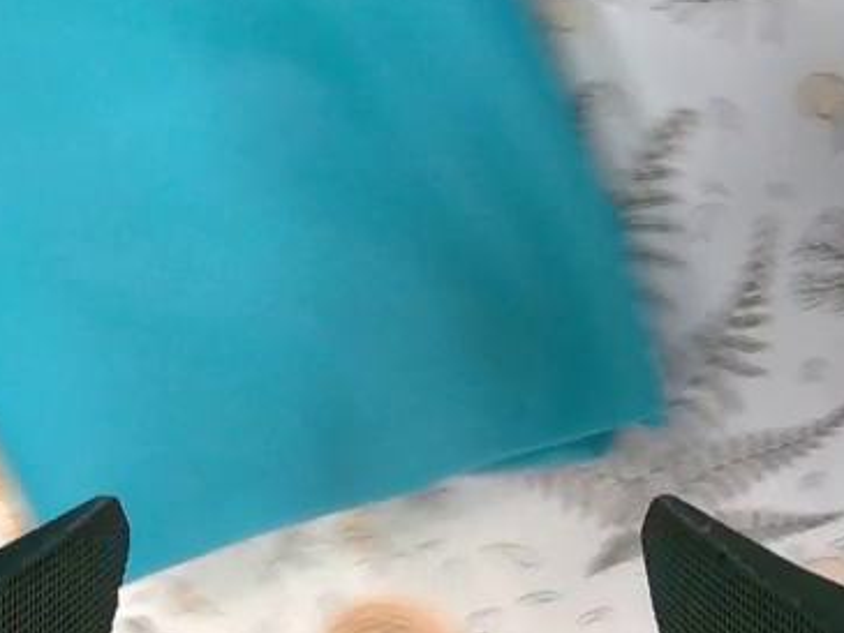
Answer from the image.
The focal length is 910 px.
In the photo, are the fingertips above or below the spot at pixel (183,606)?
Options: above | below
above
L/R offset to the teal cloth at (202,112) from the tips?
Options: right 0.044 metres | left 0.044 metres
left 0.044 metres
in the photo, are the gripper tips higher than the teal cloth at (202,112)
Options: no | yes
no
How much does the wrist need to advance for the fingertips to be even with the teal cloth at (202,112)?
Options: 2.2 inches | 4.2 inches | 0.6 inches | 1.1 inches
4.2 inches
